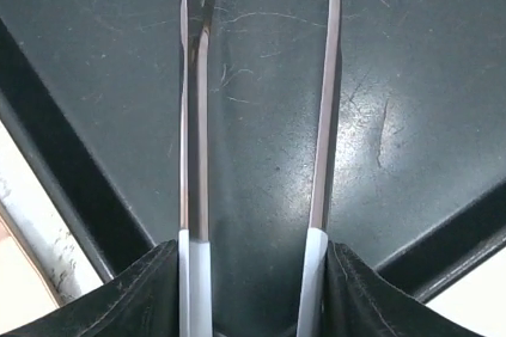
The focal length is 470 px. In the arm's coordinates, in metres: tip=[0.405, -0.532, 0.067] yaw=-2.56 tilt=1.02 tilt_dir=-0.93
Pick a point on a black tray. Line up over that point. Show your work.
Black tray: at (499, 75)
Where the gripper would land: (266, 256)
Offset right in the picture ≈ 0.093 m
Offset up in the picture ≈ 0.070 m
Picture right, in the arm's axes = (cos(yaw), sin(yaw)) = (cos(-2.56), sin(-2.56)) = (-0.836, -0.549)
Picture up, in the arm's axes = (-sin(yaw), cos(yaw)) = (0.549, -0.836)
Move = offset right · picture right + offset up · picture up = 0.093 · (-0.836, -0.549) + 0.070 · (0.549, -0.836) = (-0.039, -0.110) m
New position = tip + move = (0.405, -0.532) + (-0.039, -0.110) = (0.366, -0.642) m
Length of the move = √((-0.039)² + (-0.110)²) = 0.117 m
Lined up to begin with (within 0.02 m)? 0.117 ≥ 0.02, so no
